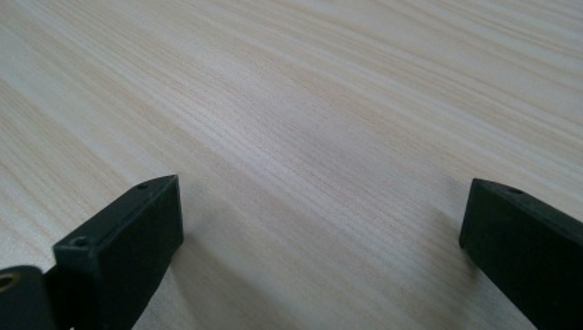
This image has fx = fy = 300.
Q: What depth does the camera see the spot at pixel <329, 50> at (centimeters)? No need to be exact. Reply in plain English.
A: Measured from the camera, the spot at pixel <329, 50> is 14 centimeters away.
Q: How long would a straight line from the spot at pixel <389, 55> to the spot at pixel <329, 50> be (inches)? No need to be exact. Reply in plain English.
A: distance from the spot at pixel <389, 55> to the spot at pixel <329, 50> is roughly 1 inch
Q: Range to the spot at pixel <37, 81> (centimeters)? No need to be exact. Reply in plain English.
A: The spot at pixel <37, 81> appears at a camera distance of 13 centimeters.
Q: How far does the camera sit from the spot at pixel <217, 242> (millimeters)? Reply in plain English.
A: The estimated depth of the spot at pixel <217, 242> from the camera is 100 millimeters.
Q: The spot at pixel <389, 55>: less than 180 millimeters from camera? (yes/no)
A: yes
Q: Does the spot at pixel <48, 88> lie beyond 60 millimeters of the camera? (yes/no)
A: yes
